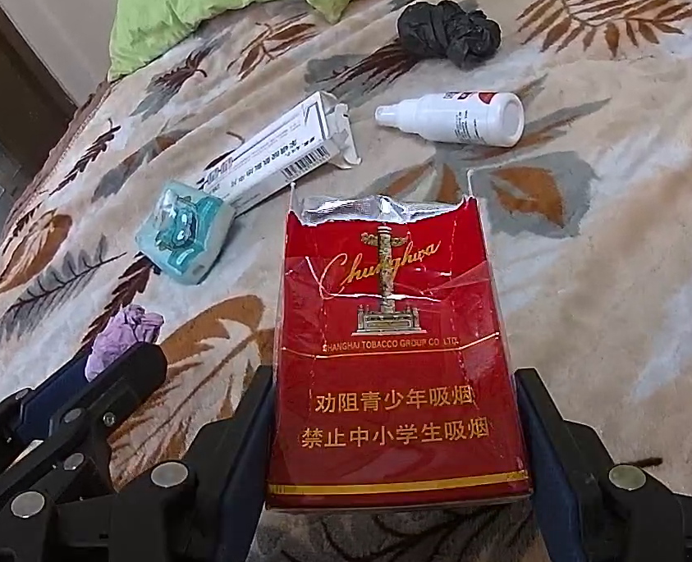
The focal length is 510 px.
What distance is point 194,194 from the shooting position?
319 mm

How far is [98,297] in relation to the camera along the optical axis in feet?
1.147

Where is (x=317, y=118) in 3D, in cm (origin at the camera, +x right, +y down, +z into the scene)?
(-1.9, -10.3, 30.9)

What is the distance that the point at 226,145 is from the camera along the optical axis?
0.408 meters

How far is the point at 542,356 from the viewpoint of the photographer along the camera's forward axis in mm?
176

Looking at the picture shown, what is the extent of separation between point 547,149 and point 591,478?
0.209 metres

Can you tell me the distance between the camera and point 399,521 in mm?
162

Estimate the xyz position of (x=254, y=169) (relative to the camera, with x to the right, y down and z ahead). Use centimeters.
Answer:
(-6.2, -7.3, 32.4)

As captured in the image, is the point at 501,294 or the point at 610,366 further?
the point at 501,294

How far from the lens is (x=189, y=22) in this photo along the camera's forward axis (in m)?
0.591

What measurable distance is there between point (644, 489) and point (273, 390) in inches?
3.01

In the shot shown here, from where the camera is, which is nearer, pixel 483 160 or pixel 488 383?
pixel 488 383

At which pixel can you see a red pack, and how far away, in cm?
(396, 359), 10.6 cm

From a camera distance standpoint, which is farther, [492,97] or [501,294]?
[492,97]

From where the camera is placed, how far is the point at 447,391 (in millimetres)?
102

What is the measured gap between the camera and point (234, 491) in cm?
7.8

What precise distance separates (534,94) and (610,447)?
0.707ft

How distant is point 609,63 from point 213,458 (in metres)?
0.306
